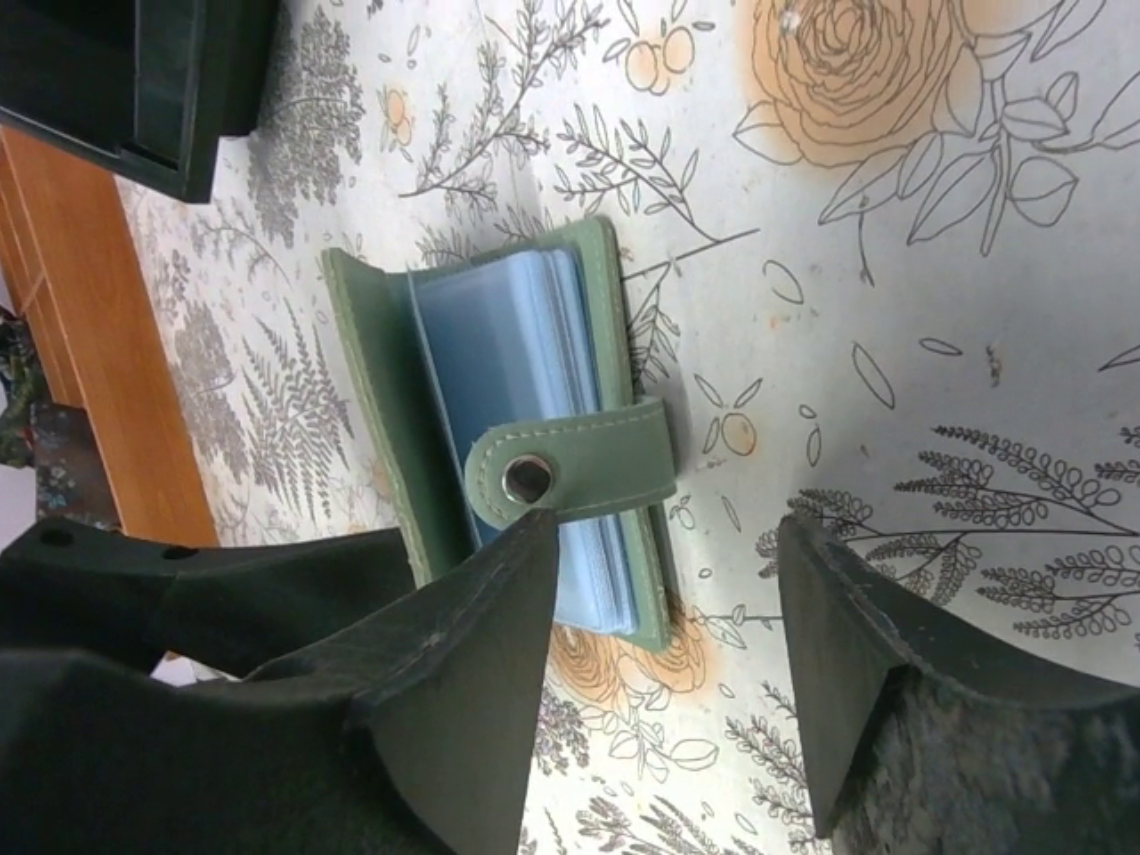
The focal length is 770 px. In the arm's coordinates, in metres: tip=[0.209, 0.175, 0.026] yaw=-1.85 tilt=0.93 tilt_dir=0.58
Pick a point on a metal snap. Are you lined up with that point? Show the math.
Metal snap: at (524, 476)
Going straight down, the gripper lands at: (741, 499)
Error right in the picture ≈ -0.028 m
Error up in the picture ≈ 0.008 m
Picture right, in the arm's axes = (cos(yaw), sin(yaw)) = (cos(-1.85), sin(-1.85)) = (-0.276, -0.961)
Picture up, in the arm's axes = (-sin(yaw), cos(yaw)) = (0.961, -0.276)
Move = error right × picture right + error up × picture up = -0.028 × (-0.276, -0.961) + 0.008 × (0.961, -0.276) = (0.015, 0.025) m
Goal = tip + move = (0.209, 0.175) + (0.015, 0.025) = (0.224, 0.200) m
Length of the move = √(0.015² + 0.025²) = 0.029 m
Lined up (within 0.02 m)? 0.029 ≥ 0.02, so no
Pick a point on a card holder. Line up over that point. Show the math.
Card holder: at (604, 453)
Going straight down, the gripper lands at: (741, 499)
Error right in the picture ≈ -0.021 m
Error up in the picture ≈ 0.011 m
Picture right, in the arm's axes = (cos(yaw), sin(yaw)) = (cos(-1.85), sin(-1.85)) = (-0.276, -0.961)
Picture up, in the arm's axes = (-sin(yaw), cos(yaw)) = (0.961, -0.276)
Move = error right × picture right + error up × picture up = -0.021 × (-0.276, -0.961) + 0.011 × (0.961, -0.276) = (0.016, 0.017) m
Goal = tip + move = (0.209, 0.175) + (0.016, 0.017) = (0.225, 0.192) m
Length of the move = √(0.016² + 0.017²) = 0.023 m
Already lined up (within 0.02 m)? 0.023 ≥ 0.02, so no
